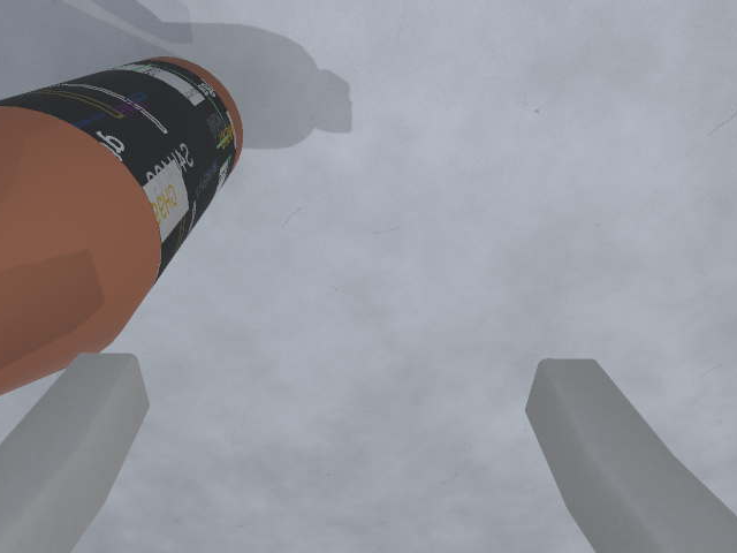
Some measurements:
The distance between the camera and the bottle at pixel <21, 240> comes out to 0.08 m.
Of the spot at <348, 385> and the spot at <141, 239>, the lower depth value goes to the spot at <141, 239>.
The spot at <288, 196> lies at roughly 0.22 m from the camera.
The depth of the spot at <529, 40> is 0.20 m.
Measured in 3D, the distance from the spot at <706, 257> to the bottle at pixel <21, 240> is 0.28 m.
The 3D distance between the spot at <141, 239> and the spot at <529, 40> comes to 0.17 m.
